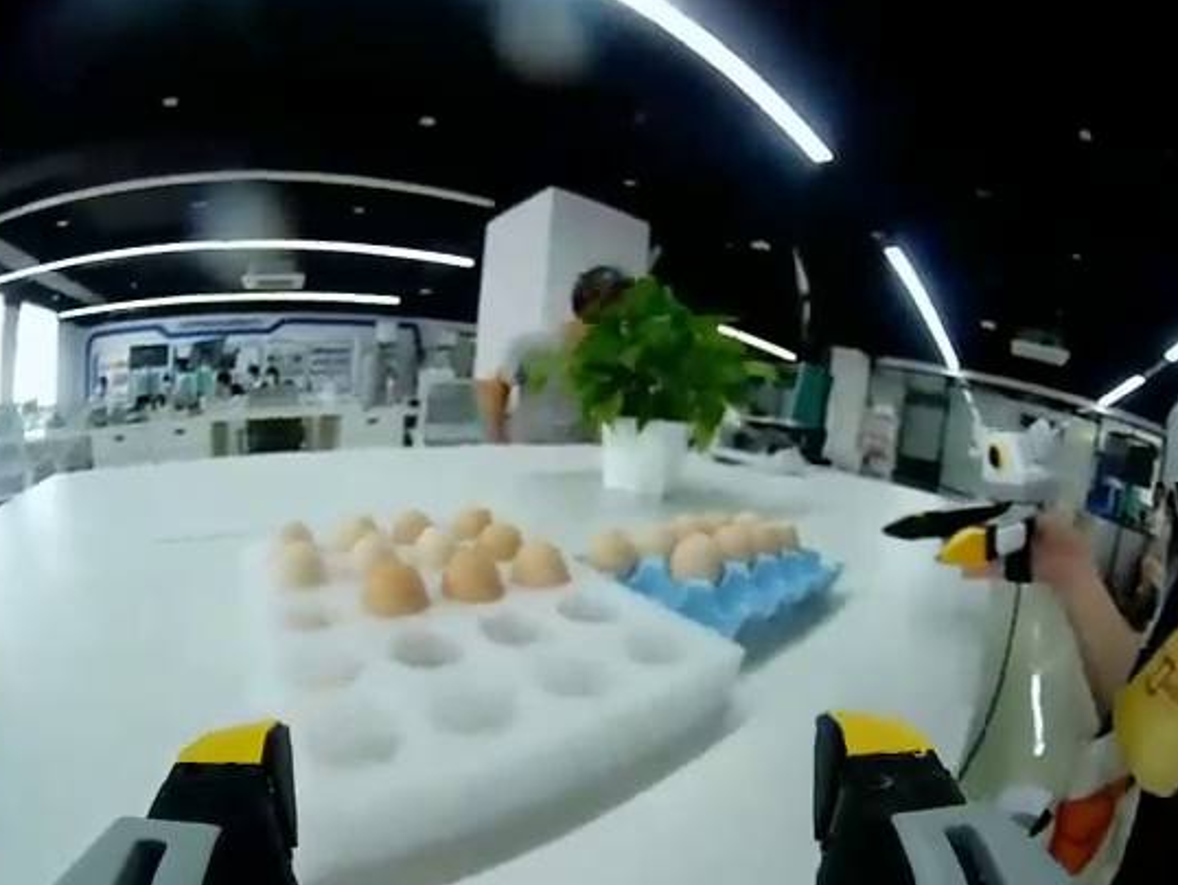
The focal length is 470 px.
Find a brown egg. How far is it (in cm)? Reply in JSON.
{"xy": [469, 577], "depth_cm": 27.7}
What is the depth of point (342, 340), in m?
5.551
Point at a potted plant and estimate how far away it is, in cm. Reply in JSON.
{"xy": [653, 373], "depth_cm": 63.9}
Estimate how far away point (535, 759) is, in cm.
16.2
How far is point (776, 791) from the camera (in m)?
0.163
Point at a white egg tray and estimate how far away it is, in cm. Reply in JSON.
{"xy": [445, 719], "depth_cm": 17.2}
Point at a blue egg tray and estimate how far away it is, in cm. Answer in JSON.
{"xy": [760, 599], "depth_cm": 30.5}
